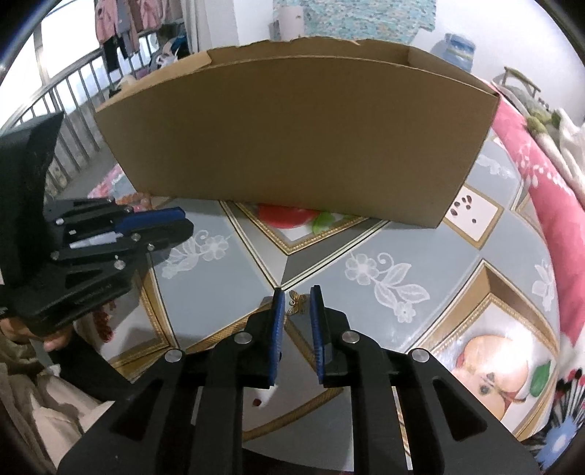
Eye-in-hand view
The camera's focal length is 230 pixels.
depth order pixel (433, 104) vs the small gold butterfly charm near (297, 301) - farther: the small gold butterfly charm near (297, 301)
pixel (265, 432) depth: 81 millimeters
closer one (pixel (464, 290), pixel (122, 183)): pixel (464, 290)
